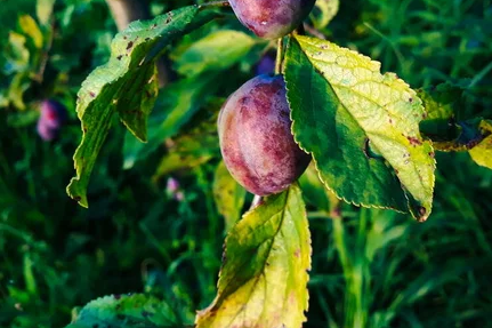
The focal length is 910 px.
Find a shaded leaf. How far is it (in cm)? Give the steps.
Location: (126, 87)
Endpoints: (66, 190), (185, 7)
Apparent size = sqrt((185 - 66)**2 + (190 - 7)**2) = 218 px
Actual size ~ 6.8 cm
Depth = focal length * actual size / apparent size = 910 * 6.8 / 218 = 28.4 cm
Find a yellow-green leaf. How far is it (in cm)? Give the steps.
Location: (359, 127)
Endpoints: (292, 38), (427, 216)
Apparent size = sqrt((427 - 292)**2 + (216 - 38)**2) = 223 px
Actual size ~ 6.7 cm
Depth = focal length * actual size / apparent size = 910 * 6.7 / 223 = 27.3 cm
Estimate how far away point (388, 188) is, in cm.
26.4
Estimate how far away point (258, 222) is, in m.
0.317
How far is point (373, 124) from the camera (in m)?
0.274
